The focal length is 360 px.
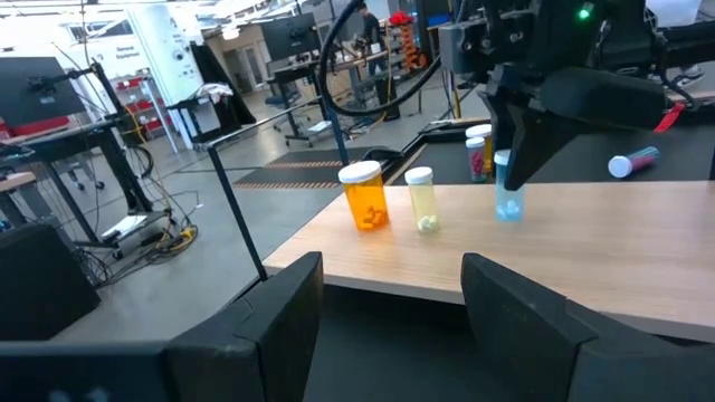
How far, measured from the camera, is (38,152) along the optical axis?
2.011 metres

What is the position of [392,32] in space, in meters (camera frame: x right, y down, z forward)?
(0.325, -1.745, 3.659)

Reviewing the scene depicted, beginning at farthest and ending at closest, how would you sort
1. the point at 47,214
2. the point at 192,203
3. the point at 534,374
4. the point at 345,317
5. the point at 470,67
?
the point at 192,203 → the point at 47,214 → the point at 345,317 → the point at 470,67 → the point at 534,374

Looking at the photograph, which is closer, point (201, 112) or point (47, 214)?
point (47, 214)

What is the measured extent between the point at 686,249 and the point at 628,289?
0.210ft

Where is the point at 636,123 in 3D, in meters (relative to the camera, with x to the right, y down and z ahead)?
(0.161, -0.047, 0.208)

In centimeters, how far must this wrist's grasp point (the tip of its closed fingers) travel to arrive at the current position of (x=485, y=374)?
19.0

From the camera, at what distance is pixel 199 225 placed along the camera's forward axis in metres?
2.462

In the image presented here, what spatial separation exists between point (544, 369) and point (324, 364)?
0.256 meters

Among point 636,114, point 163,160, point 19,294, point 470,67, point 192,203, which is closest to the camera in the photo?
point 636,114

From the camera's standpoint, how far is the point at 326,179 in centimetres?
262.9

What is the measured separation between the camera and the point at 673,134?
49.1cm

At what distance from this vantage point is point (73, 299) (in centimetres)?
176.1

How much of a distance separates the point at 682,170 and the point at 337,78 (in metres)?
3.416

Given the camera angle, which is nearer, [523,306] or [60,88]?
[523,306]

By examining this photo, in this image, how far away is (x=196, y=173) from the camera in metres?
3.562

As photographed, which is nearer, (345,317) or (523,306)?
(523,306)

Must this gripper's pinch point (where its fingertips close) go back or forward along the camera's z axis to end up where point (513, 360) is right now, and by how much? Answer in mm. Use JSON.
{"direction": "back", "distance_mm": 32}

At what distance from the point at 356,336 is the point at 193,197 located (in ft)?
10.011

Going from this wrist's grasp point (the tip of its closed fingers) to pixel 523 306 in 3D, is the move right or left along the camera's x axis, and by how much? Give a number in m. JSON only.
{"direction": "right", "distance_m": 0.023}

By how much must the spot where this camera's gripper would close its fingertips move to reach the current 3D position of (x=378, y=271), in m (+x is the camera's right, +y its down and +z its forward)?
(0.005, 0.040, 0.210)

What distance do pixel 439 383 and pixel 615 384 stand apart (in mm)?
228

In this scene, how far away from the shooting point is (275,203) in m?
2.440

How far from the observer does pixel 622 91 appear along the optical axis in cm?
20.1

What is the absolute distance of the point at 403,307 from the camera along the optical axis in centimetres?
33.0

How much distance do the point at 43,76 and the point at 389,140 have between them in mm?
2253

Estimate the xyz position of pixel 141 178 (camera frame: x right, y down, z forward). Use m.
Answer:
(-1.607, -0.195, 2.630)
